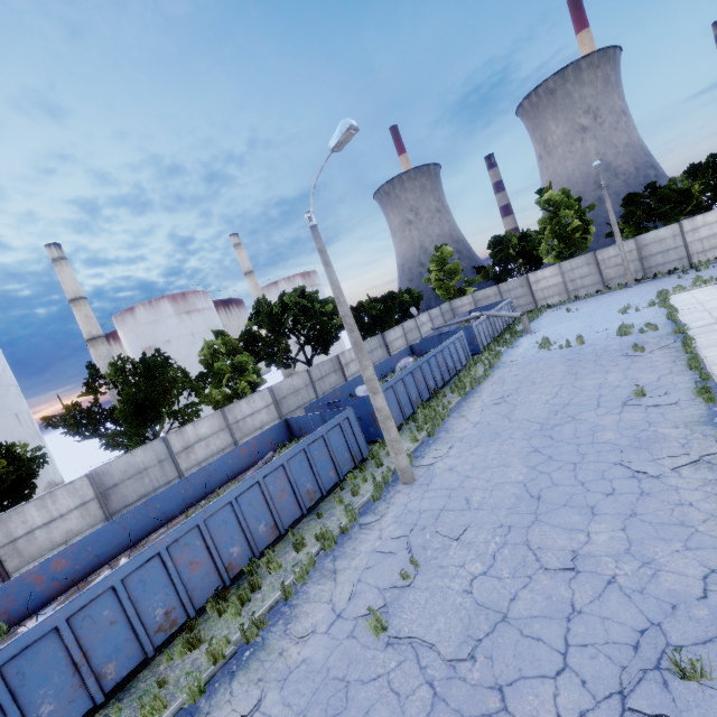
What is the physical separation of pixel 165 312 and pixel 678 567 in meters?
51.9

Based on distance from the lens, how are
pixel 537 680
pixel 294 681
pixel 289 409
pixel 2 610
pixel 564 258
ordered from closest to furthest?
pixel 537 680, pixel 294 681, pixel 2 610, pixel 289 409, pixel 564 258

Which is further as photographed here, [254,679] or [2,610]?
[2,610]

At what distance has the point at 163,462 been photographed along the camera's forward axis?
15250mm

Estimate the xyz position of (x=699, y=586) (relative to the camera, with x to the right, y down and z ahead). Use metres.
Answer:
(5.09, 3.40, 5.35)

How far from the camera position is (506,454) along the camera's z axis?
11.1 m

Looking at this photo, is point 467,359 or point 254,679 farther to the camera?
point 467,359

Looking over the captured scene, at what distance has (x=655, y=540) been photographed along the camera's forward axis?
6.35m

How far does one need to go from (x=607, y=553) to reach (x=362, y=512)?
6.29 meters

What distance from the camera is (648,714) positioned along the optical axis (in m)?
4.15

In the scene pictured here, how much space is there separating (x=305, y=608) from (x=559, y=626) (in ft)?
16.5

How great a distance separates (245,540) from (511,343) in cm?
2121

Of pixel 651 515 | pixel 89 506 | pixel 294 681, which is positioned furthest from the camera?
pixel 89 506

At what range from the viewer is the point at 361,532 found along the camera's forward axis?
32.3 ft

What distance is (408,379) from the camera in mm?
18062

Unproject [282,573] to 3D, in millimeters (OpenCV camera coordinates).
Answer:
(-1981, 5620, 9391)

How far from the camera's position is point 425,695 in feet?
17.3

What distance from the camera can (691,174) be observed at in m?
30.6

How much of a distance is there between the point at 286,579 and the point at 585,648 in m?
6.59

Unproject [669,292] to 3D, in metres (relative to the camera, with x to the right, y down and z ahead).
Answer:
(19.65, -4.14, 22.66)

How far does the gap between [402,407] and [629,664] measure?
12.7 m

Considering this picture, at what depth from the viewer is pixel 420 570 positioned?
303 inches

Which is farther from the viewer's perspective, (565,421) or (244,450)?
(244,450)
